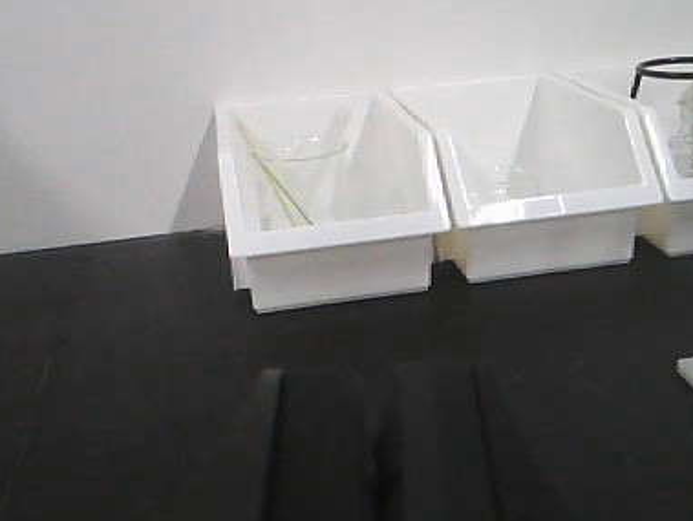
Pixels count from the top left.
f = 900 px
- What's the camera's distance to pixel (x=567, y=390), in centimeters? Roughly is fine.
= 52
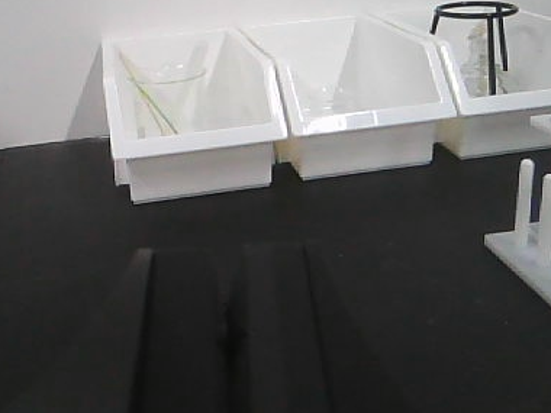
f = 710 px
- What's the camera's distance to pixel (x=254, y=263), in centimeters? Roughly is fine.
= 11
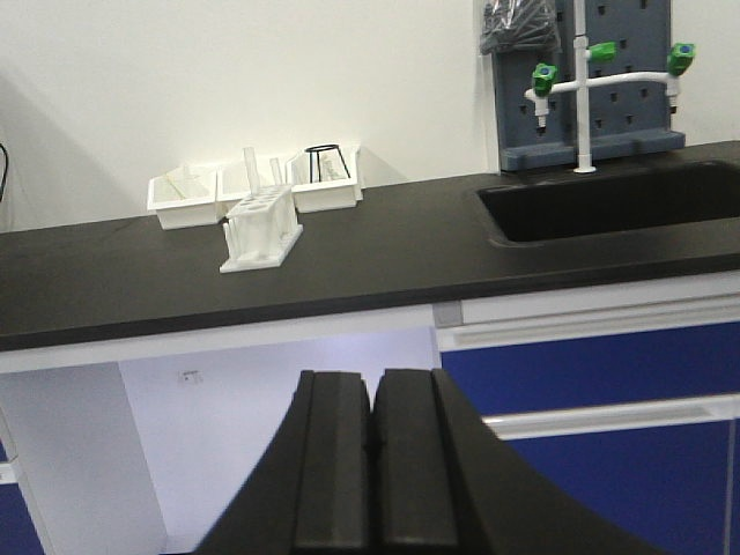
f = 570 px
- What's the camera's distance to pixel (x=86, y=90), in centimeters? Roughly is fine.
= 142
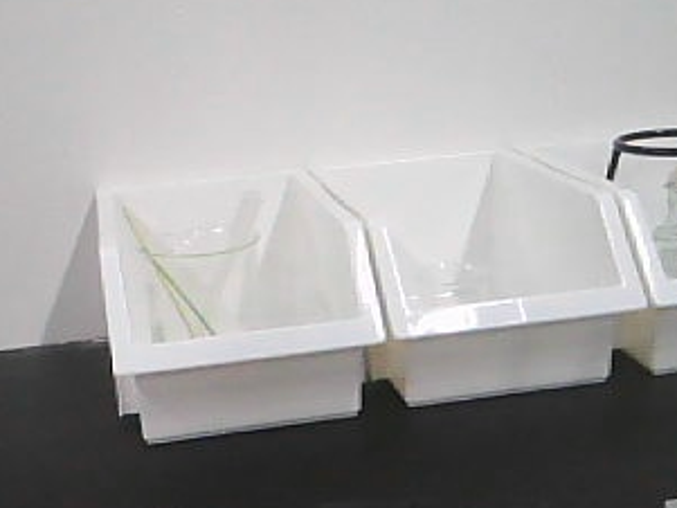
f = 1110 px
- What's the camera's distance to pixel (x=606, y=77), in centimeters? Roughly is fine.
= 87
